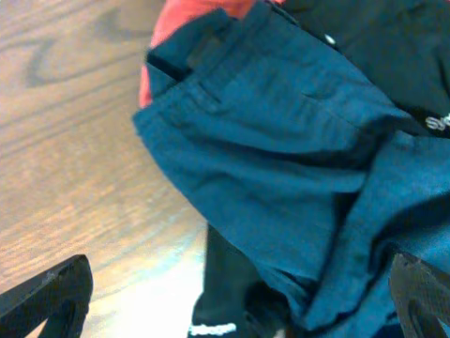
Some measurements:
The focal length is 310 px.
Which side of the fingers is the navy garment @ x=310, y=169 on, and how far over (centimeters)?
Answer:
6.2 centimeters right
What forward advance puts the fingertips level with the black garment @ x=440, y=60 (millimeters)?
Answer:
Around 267 millimeters
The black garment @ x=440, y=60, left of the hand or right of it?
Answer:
Right
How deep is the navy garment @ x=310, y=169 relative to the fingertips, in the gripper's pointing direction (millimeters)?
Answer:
Around 170 millimeters
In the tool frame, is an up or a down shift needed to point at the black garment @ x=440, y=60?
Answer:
Up
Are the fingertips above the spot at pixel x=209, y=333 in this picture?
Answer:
Yes
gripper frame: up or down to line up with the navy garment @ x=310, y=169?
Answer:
Down
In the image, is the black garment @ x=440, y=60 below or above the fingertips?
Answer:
Above
